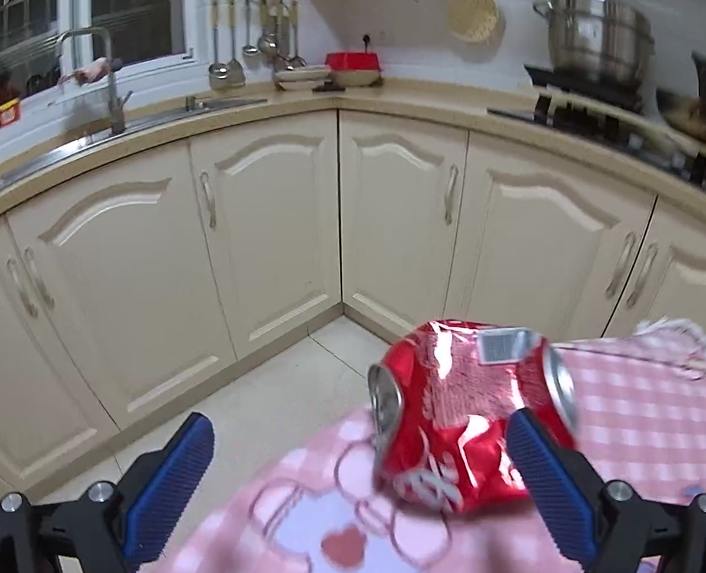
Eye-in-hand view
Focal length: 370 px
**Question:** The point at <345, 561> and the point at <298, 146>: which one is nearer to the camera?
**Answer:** Looks like the point at <345, 561>.

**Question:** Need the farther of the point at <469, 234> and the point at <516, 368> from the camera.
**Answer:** The point at <469, 234>, I'd say.

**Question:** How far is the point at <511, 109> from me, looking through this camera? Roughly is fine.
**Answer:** Close to 82 centimeters.

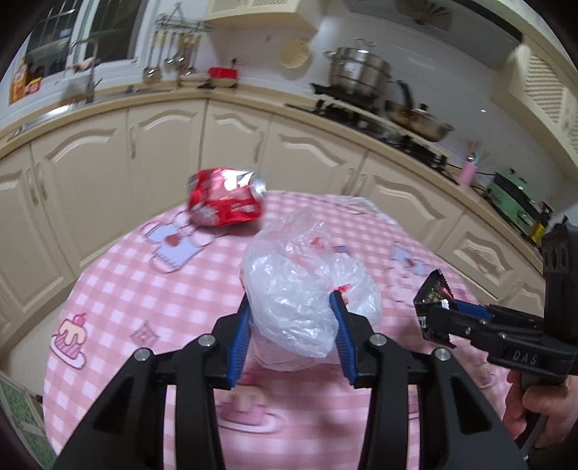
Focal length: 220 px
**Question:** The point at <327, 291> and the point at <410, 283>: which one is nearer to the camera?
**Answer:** Looks like the point at <327, 291>.

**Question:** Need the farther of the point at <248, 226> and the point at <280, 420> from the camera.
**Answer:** The point at <248, 226>, I'd say.

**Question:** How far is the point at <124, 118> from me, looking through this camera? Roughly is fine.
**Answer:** Close to 58 centimeters.

